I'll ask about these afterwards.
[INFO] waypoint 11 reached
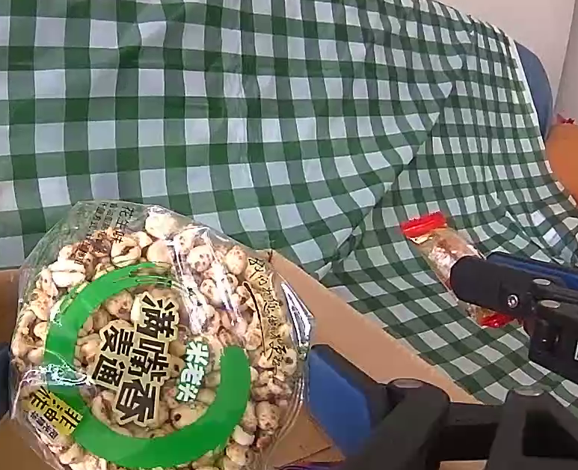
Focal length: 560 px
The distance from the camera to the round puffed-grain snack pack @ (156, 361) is 5.0 in.
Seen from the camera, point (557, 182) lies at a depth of 47.5 in.
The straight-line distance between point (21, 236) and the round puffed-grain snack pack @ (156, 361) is 17.8 in.
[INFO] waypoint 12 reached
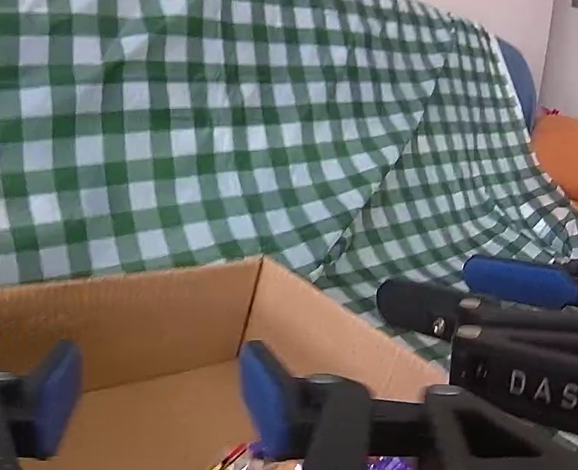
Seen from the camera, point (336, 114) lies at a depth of 33.0 in.
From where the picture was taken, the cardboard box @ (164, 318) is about 16.8 in away.
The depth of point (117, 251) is 23.8 in.
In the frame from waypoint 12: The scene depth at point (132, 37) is 23.5 in.
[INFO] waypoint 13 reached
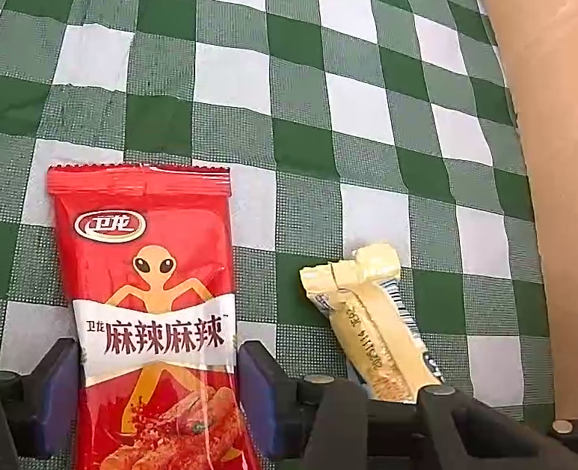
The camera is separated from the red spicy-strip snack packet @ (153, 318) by 6.0 in.
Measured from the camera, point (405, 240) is 9.1 in away.
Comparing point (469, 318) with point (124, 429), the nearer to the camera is point (124, 429).
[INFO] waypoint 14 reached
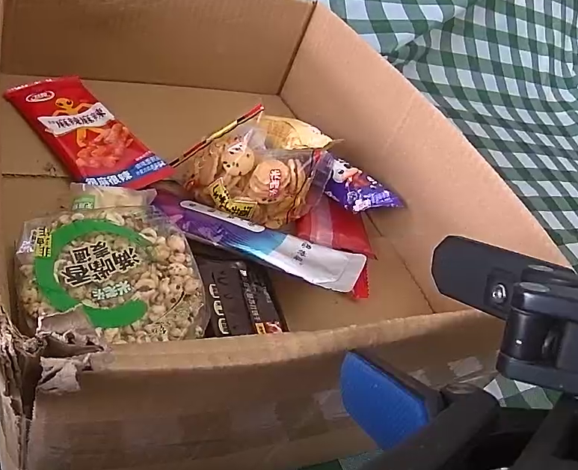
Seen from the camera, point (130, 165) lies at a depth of 13.9 in.
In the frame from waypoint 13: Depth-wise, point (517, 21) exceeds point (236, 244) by 3.7 in.
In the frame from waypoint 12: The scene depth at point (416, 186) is 38.2 in.
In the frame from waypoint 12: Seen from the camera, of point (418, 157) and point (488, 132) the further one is point (488, 132).
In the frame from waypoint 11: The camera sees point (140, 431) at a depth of 4.8 in.
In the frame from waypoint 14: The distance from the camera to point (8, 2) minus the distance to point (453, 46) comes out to -18.6 in.
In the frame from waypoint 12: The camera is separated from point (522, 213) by 45.0 in.
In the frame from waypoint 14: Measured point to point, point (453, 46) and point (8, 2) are 26.8 in apart.
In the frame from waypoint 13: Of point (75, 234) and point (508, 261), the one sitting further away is point (508, 261).
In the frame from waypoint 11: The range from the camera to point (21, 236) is 20.1 in.
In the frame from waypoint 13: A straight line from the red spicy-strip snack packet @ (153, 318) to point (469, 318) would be 5.7 in long.
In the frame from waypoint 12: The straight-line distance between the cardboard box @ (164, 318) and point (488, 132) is 38.6 in.
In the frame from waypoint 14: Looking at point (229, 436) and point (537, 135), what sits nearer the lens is point (229, 436).
